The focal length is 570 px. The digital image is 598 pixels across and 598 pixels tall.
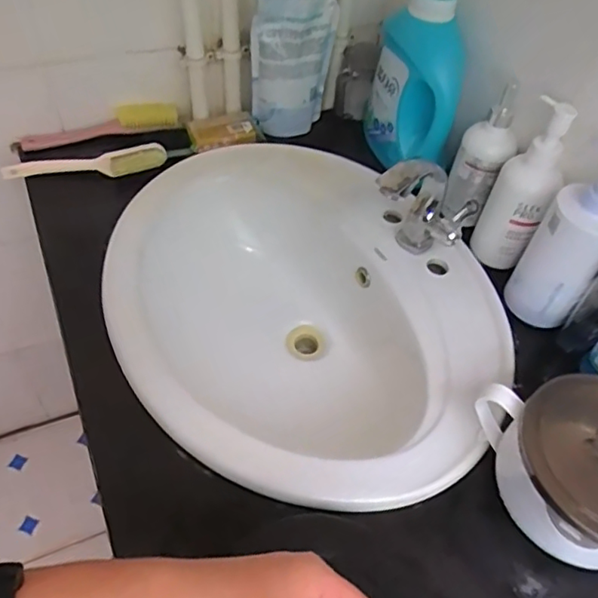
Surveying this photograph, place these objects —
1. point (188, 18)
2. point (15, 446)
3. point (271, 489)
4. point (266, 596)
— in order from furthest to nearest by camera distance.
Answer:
point (15, 446) > point (188, 18) > point (271, 489) > point (266, 596)

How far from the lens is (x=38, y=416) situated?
4.463 feet

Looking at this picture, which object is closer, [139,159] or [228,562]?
[228,562]

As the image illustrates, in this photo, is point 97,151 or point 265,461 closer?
point 265,461

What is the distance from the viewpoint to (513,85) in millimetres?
651

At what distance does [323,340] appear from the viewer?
32.20 inches

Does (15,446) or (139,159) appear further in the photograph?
(15,446)

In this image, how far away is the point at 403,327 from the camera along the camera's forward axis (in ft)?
2.35

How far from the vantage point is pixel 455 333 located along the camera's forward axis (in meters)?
0.67

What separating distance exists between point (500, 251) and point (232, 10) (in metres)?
0.48

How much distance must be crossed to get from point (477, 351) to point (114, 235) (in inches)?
17.89

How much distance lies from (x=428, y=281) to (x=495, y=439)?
22.9 centimetres

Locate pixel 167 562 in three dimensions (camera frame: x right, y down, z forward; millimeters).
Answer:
(-75, 151, 333)

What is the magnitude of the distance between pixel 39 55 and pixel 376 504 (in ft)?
2.20

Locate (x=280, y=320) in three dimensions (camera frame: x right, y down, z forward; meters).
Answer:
(-0.027, 0.030, 0.811)

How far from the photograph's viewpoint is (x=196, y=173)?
814mm

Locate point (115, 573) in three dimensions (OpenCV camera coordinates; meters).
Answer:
(-0.102, 0.151, 0.320)

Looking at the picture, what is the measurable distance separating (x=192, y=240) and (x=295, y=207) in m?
0.15

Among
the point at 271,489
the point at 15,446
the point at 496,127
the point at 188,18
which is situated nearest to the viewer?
the point at 271,489

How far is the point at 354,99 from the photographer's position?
2.952 feet

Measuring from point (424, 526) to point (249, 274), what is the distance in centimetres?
38.8

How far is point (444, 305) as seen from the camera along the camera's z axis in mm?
703

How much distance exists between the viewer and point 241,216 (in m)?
0.78
